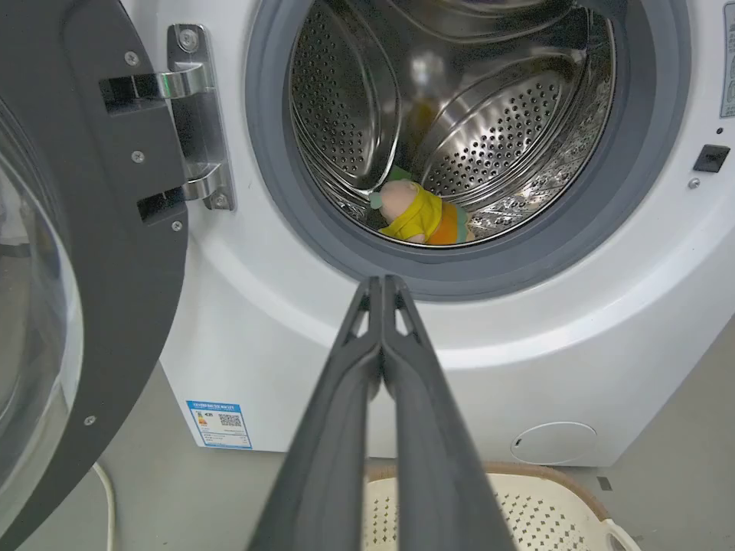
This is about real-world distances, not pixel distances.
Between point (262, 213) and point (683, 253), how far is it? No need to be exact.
39 cm.
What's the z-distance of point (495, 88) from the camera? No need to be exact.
60 cm.
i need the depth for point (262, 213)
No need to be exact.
34 cm.
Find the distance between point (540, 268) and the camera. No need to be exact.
35 cm.
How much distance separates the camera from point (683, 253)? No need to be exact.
32 cm.
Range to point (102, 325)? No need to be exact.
26 cm.
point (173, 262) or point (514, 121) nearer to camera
Point (173, 262).
